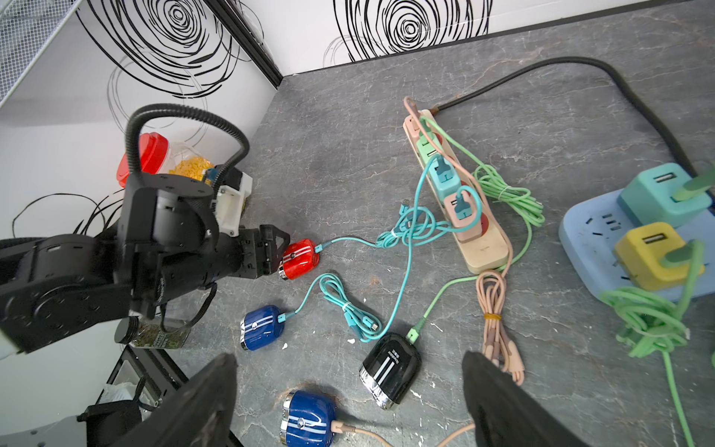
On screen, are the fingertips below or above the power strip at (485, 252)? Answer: In the photo, the fingertips are below the power strip at (485, 252).
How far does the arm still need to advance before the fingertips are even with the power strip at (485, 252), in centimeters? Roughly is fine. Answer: About 18cm, forward only.
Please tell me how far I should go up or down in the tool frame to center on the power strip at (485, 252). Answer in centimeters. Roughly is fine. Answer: You'd move 7cm down.
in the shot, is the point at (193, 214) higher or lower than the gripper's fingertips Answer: In the shot, the point at (193, 214) appears higher than the gripper's fingertips.
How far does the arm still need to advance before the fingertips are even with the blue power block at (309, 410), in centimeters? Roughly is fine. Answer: About 12cm, forward only.
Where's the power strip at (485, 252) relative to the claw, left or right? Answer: Right, that's it.
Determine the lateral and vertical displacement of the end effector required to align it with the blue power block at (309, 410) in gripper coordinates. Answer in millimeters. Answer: Shift 51mm to the left and 243mm down.
